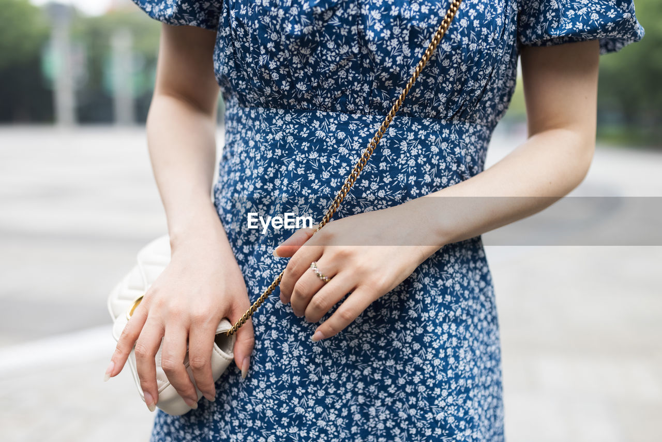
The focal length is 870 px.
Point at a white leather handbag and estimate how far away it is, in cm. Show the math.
Pixel: (129, 304)
Endpoints: (138, 252), (190, 409)
Apparent span = √((190 − 138)² + (409 − 252)²) = 165 px
Real span ≈ 16.0 cm
Distance = focal length × real span / apparent span = 870 × 16.0 / 165 = 84.4 cm
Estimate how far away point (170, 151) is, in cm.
87.5
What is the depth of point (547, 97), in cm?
83.4
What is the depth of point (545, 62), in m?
0.834
